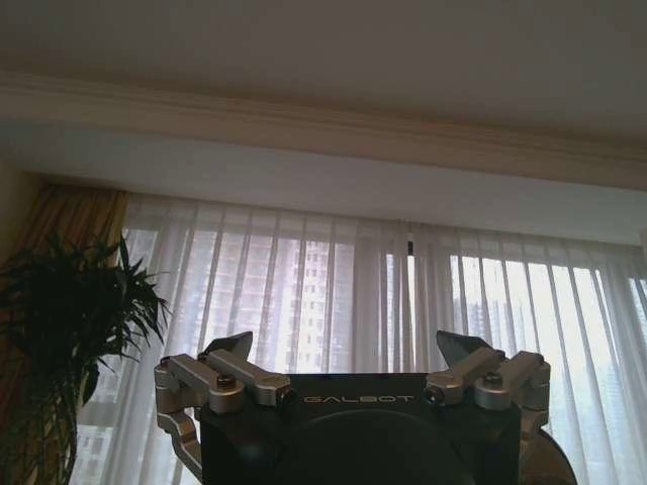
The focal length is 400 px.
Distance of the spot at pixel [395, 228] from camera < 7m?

yep

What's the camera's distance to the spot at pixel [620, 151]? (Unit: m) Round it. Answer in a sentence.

Looking through the camera, the spot at pixel [620, 151] is about 2.1m away.

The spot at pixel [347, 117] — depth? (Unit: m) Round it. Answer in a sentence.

Along the camera's viewing axis, the spot at pixel [347, 117] is 2.0m out.

